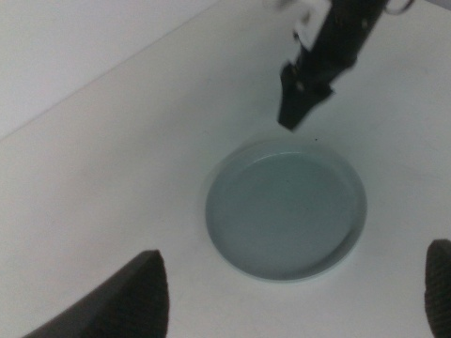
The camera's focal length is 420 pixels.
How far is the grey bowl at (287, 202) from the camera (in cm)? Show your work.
Physical size ≈ 19.1 cm
Edges: (206, 210), (365, 210)
Size in the image = 365 − 206 = 159 px
Depth = focal length × physical size ÷ size in the image = 420 × 19.1 ÷ 159 = 50.5 cm
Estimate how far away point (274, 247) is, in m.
0.487
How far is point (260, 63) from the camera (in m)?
0.708
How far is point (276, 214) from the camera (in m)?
0.516
